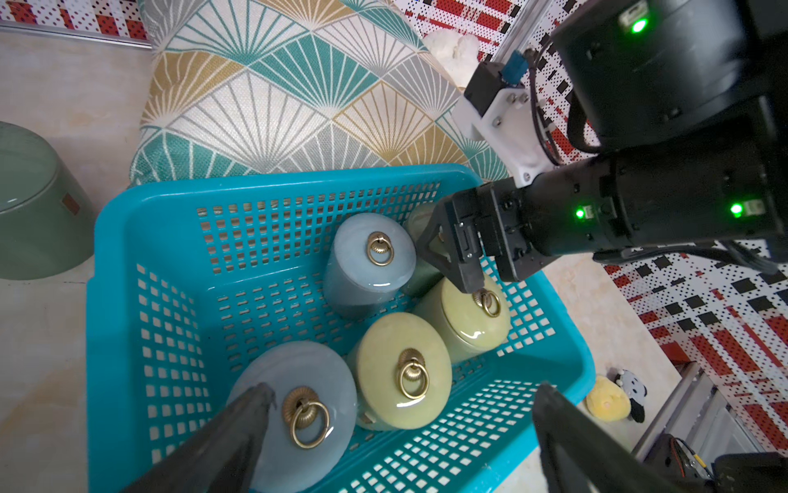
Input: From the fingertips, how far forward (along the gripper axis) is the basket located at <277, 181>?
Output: Approx. 167 mm.
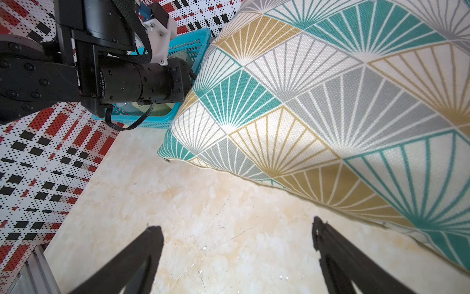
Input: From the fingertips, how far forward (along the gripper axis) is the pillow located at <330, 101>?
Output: Approx. 92 mm.
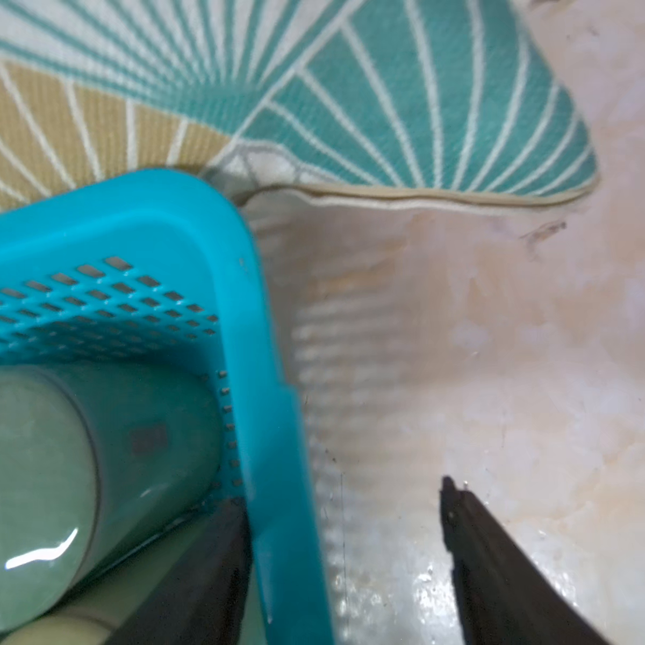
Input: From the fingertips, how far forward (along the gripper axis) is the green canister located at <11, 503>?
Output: Approx. 13 mm.
